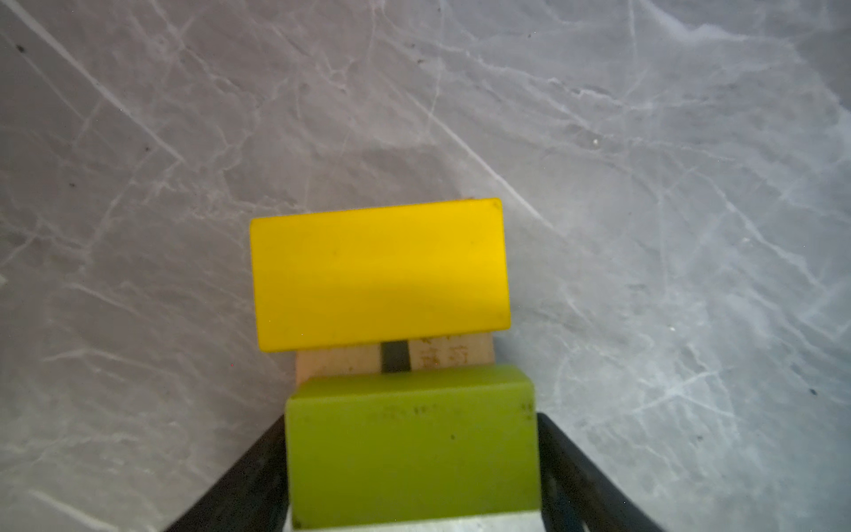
**Question:** Looking down from my wrist, is the yellow block seen at (368, 275) off to my left? Return a boolean.
**Answer:** True

**Question:** To line the tool tip up with the yellow block seen at (368, 275), do you move up or down in the image? Tell me briefly.
**Answer:** Up, as the camera sees it.

**Question:** How far are the tips of the gripper jaws from the green block seen at (415, 446)? No need to be exact. Tell me briefly.
**Answer:** The gap is 26 mm.

